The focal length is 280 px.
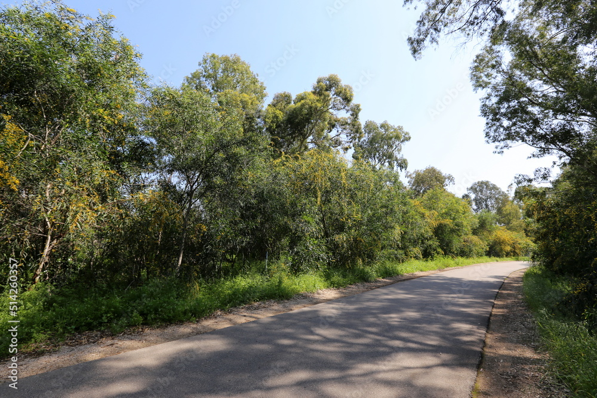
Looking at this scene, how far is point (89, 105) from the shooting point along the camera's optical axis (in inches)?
233

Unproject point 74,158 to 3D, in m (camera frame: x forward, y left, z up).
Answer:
(5.47, 4.37, 0.79)

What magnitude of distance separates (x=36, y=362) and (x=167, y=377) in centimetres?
199

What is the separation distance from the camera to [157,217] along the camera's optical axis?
264 inches

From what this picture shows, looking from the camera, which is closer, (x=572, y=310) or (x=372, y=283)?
(x=572, y=310)

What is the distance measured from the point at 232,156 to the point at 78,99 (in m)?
3.42

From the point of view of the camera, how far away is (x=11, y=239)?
5188 millimetres

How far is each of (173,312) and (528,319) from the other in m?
7.68

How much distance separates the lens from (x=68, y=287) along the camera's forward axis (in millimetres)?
5766

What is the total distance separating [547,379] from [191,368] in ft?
14.2

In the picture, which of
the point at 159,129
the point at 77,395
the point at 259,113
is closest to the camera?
the point at 77,395

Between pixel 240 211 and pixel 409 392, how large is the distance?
6.45 meters

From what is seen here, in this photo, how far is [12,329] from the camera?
410cm

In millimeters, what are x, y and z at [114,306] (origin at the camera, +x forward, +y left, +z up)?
(5207, 3431, -2002)

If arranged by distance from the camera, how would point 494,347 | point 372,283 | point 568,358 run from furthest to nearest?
point 372,283
point 494,347
point 568,358

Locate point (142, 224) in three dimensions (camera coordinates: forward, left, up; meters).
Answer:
(6.60, 3.68, -0.59)

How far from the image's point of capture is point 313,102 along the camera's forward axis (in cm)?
2012

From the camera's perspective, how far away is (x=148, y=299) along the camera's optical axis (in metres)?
5.56

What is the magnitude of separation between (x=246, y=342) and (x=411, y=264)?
14.2 meters

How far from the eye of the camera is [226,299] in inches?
262

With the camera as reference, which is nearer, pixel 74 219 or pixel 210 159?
pixel 74 219

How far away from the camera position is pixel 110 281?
255 inches

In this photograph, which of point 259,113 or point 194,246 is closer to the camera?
point 194,246
